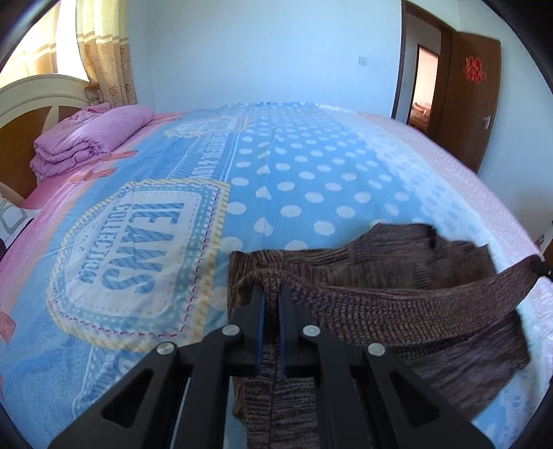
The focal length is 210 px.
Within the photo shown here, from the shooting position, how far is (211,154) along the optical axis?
462 millimetres

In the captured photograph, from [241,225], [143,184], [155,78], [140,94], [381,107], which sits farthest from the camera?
[381,107]

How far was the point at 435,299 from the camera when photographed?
0.419 ft

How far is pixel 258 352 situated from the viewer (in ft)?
0.223

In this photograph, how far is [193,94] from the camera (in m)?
1.608

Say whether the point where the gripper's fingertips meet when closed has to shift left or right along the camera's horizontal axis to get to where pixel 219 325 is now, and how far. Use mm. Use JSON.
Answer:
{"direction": "left", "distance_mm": 49}

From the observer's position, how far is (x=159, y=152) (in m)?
0.490

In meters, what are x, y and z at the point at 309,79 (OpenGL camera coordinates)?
(0.366, 1.466, -1.562)

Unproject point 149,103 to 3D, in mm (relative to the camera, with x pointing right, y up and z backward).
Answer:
(-1157, 1273, -1490)

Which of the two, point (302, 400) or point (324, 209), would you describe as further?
point (324, 209)

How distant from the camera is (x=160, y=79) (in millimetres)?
1442

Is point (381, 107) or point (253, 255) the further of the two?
point (381, 107)

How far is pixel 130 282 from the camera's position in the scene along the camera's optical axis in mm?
214

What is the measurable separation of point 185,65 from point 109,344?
86.75 inches

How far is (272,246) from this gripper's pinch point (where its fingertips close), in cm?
13.9

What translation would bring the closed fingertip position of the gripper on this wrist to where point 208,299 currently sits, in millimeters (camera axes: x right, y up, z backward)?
(-64, -32, -78)

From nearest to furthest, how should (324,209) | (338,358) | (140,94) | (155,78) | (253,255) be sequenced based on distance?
(338,358), (253,255), (324,209), (140,94), (155,78)

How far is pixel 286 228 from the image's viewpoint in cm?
29.1

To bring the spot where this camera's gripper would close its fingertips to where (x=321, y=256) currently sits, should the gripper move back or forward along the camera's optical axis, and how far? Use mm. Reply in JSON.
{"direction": "forward", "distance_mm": 121}

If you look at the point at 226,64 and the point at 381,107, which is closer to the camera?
the point at 226,64

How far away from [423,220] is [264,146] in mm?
397

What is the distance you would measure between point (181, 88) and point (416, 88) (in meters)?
4.203

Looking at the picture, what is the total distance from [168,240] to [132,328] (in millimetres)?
129

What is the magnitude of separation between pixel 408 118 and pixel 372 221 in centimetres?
439.3

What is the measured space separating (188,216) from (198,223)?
0.082 feet

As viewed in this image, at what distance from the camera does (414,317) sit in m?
0.124

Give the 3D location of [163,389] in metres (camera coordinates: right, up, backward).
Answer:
(-0.032, -0.046, -0.045)
